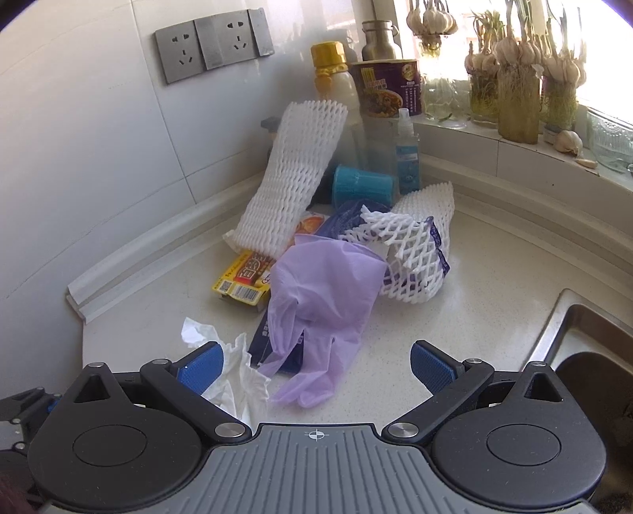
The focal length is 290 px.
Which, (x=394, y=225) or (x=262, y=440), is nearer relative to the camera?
(x=262, y=440)

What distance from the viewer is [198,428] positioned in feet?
0.185

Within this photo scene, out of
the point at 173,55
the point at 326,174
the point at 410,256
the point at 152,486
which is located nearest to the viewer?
the point at 152,486

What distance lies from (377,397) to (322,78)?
412 millimetres

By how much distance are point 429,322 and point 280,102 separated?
396 millimetres

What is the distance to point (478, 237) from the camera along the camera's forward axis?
0.335 meters

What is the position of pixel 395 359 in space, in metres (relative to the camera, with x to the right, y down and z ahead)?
(0.063, 0.072, 0.231)

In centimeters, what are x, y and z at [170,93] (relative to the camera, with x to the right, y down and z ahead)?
(-20.6, -24.8, 31.3)

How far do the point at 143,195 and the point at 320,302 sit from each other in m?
0.310

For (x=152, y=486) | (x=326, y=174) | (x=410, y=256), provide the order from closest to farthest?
1. (x=152, y=486)
2. (x=410, y=256)
3. (x=326, y=174)

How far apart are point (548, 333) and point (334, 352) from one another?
0.198 m

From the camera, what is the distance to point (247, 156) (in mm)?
432

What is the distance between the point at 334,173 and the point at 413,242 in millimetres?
229

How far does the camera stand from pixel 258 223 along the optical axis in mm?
333

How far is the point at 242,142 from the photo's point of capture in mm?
416

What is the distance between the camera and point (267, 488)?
0.040 m

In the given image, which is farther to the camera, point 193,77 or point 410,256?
point 193,77

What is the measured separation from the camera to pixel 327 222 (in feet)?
1.095

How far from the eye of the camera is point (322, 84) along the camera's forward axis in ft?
1.211

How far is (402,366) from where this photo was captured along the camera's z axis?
22.4 centimetres

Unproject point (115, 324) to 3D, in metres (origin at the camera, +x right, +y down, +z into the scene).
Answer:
(-0.281, 0.071, 0.330)

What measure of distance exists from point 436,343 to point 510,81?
1.070ft

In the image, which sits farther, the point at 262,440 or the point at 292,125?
the point at 292,125
